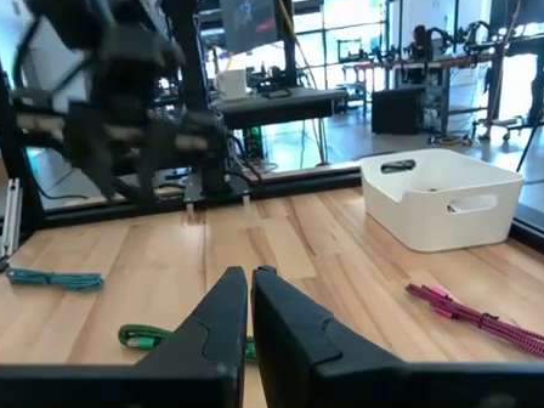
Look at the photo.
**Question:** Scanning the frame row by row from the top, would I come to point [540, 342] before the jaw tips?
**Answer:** no

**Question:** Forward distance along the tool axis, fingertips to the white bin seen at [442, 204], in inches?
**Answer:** 13.2 inches

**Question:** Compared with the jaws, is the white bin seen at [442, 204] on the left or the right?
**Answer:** right

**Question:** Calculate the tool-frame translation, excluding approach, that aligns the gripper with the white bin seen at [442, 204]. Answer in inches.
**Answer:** 10.0 inches to the right / 3.8 inches down

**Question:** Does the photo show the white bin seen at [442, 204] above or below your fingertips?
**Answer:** above

